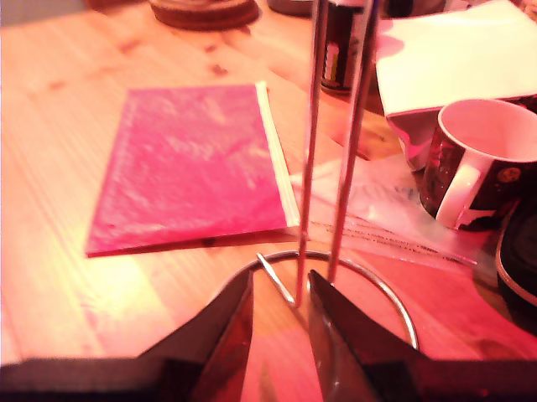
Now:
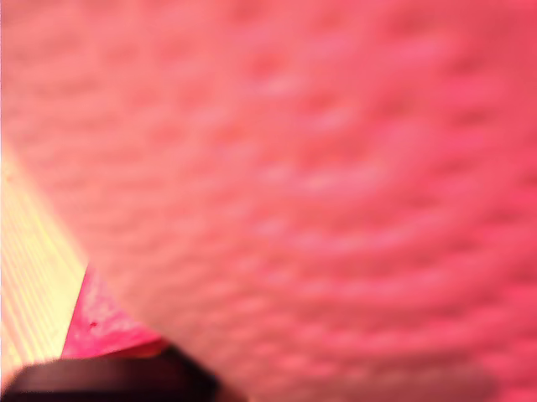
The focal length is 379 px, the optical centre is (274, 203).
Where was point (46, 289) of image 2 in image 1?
[66, 185]
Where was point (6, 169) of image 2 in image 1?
[20, 85]
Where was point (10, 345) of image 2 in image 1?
[39, 223]
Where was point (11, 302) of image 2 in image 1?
[37, 192]
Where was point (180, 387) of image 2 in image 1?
on the gripper
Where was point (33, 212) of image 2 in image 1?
[49, 124]
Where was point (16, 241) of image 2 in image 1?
[36, 146]
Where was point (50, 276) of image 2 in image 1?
[69, 176]
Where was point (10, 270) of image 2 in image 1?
[33, 168]
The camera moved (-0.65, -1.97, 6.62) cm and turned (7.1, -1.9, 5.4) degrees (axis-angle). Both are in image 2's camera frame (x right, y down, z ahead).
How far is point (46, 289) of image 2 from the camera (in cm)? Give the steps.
Same point in image 1: (66, 185)
Lens distortion: small
Without the rotation = (66, 185) rotated by (-7.1, 1.9, -5.4) degrees = (83, 251)
Parallax in y = 251 − 289 = -38 px
Pixels from centre = 251 − 203 = 48 px
Depth = (focal length × move down − pixels from centre × move ahead) ÷ parallax = (379 × (-1.97) − 48 × 6.62) ÷ (-38) = (-746.63 − 317.76) ÷ (-38) = -1064.39 ÷ (-38) = 28.0 cm
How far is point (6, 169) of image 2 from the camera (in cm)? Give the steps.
Same point in image 1: (20, 85)
Lens distortion: small
Without the rotation = (20, 85) rotated by (-7.1, 1.9, -5.4) degrees = (37, 159)
Parallax in x = 37 − 6 = 31 px
Pixels from centre = 37 − 274 = -237 px
Depth = (focal length × move right − pixels from centre × move ahead) ÷ parallax = (379 × (-0.65) − (-237) × 6.62) ÷ 31 = (-246.35 − (-1568.94)) ÷ 31 = 1322.59 ÷ 31 = 42.7 cm
